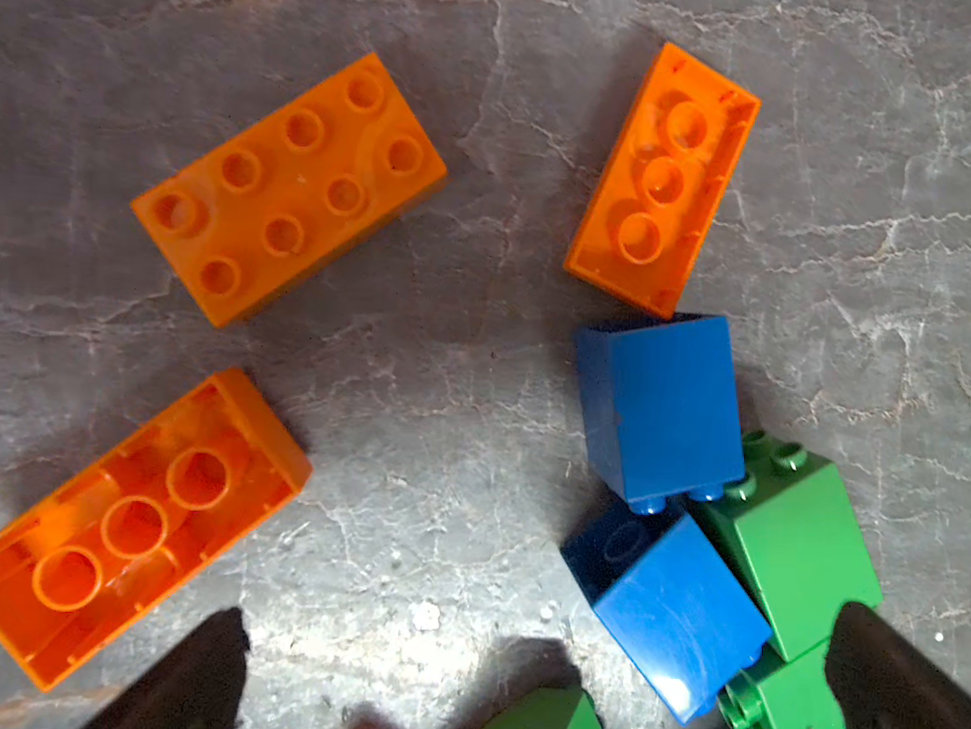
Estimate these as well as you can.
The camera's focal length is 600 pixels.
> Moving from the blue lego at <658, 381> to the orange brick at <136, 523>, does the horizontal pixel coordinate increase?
No
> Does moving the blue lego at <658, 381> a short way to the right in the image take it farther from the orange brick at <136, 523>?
Yes
